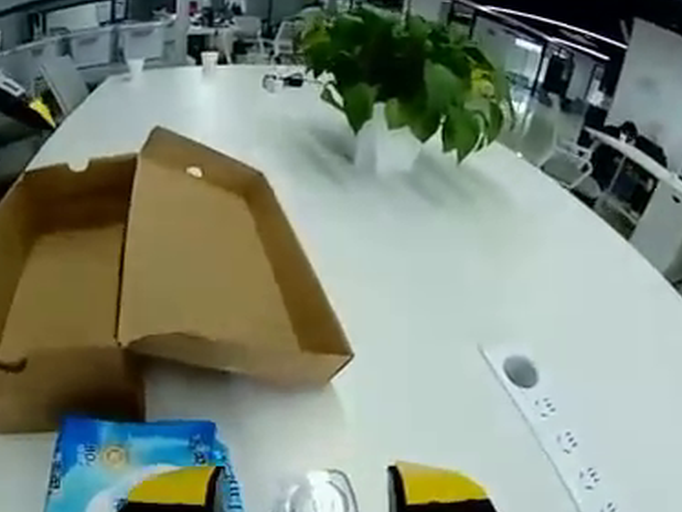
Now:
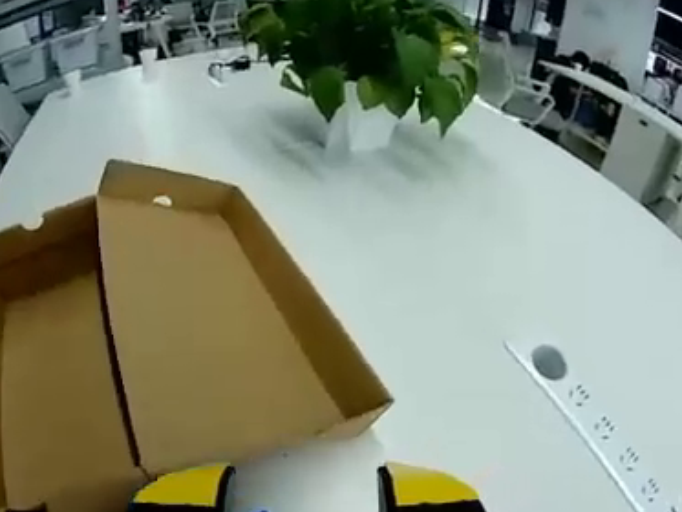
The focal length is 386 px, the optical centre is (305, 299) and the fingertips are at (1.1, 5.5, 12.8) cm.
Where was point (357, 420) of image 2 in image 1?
[314, 360]
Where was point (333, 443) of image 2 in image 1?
[296, 387]
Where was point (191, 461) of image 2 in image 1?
[159, 341]
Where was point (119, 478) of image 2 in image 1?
[96, 347]
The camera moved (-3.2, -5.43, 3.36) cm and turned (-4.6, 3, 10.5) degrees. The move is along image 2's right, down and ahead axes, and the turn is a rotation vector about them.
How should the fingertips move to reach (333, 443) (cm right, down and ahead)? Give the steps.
Same point in image 1: (296, 387)
Lens distortion: small
Without the rotation = (296, 387) rotated by (4.6, -3, -10.5) degrees = (289, 357)
Disparity in y = 357 - 443 = -86 px
Pixels from centre = 357 - 299 = 58 px
Depth = (focal length * move down - pixels from centre * move ahead) / disparity = (386 * (-5.43) - 58 * 3.36) / (-86) = (-2095.98 - 194.88) / (-86) = -2290.86 / (-86) = 26.6 cm
Right of the camera: about 2.1 cm
Down from the camera: about 10.5 cm
From the fingertips = (right, down, depth) - fingertips = (2.1, 10.5, 26.6) - (1.1, 5.5, 12.8) = (1.0, 5.0, 13.8) cm
Between the fingers? no
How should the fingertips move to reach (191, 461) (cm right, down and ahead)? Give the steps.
Same point in image 1: (159, 341)
Lens distortion: too large to triangulate
Depth by eye: about 18.1 cm
Right of the camera: about -5.9 cm
Down from the camera: about 8.4 cm
From the fingertips = (right, down, depth) - fingertips = (-5.9, 8.4, 18.1) - (1.1, 5.5, 12.8) = (-7.0, 2.9, 5.3) cm
Between the fingers? no
